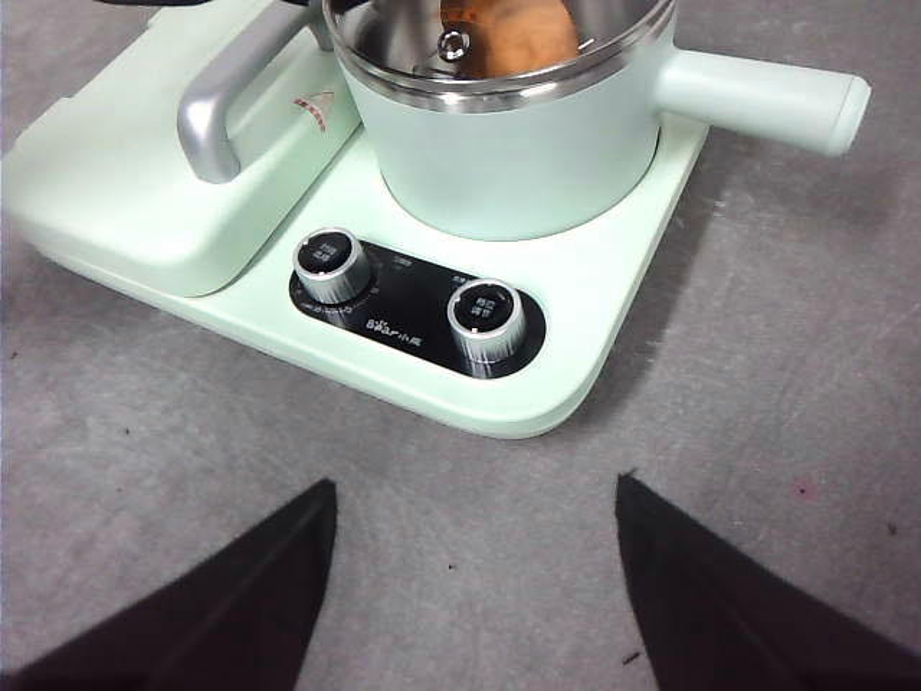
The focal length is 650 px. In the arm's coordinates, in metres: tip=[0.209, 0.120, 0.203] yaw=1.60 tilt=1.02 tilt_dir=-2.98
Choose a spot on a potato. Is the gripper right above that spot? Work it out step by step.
Potato: pixel (504, 29)
Going straight down, the gripper lands at: (562, 677)
Offset right in the picture ≈ 0.005 m, ignoring height (the point only appears left of the landing spot because of the viewpoint)
Offset up in the picture ≈ 0.229 m
Picture right, in the arm's axes = (cos(yaw), sin(yaw)) = (cos(1.60), sin(1.60)) = (-0.029, 1.000)
Picture up, in the arm's axes = (-sin(yaw), cos(yaw)) = (-1.000, -0.029)
Move = offset right · picture right + offset up · picture up = 0.005 · (-0.029, 1.000) + 0.229 · (-1.000, -0.029) = (-0.229, -0.002) m
Target = tip + move = (0.209, 0.120) + (-0.229, -0.002) = (-0.020, 0.118) m
Distance to move = √((-0.229)² + (-0.002)²) = 0.229 m
Lined up (within 0.02 m)? 0.229 ≥ 0.02, so no
